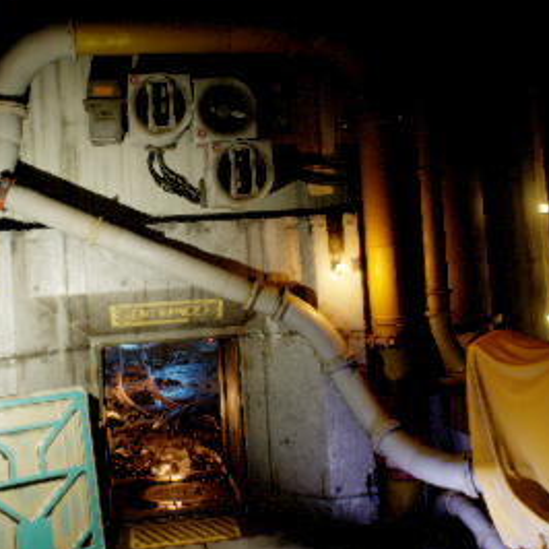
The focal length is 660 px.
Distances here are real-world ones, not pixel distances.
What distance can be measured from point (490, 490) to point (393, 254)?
300 centimetres

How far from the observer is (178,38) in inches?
322

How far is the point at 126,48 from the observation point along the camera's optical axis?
26.6 feet

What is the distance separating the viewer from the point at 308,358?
891cm

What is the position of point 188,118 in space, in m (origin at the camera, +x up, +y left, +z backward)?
(2.00, 1.11, -8.23)

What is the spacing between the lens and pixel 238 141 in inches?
330

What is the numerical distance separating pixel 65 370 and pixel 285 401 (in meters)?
2.96

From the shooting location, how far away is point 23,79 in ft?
25.6

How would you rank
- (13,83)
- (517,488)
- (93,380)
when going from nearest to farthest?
(517,488) → (13,83) → (93,380)

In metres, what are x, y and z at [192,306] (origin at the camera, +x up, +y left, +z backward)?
(-0.41, 1.12, -8.80)

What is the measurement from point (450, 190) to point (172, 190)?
11.9 ft

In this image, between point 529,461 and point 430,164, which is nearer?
point 529,461

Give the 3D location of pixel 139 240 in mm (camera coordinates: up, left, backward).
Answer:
(441, 1707, -8107)

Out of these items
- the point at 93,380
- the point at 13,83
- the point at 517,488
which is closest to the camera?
the point at 517,488

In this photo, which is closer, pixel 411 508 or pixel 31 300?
pixel 31 300

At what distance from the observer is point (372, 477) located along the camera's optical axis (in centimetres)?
898

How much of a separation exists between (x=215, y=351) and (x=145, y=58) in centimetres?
1689

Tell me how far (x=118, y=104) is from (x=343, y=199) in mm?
3358

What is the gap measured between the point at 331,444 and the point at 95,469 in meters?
3.13

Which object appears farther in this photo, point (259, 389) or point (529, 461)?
point (259, 389)

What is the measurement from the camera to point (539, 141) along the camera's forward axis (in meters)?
8.68

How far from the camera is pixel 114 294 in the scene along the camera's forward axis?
8.36 metres

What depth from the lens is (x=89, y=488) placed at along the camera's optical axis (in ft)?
25.7
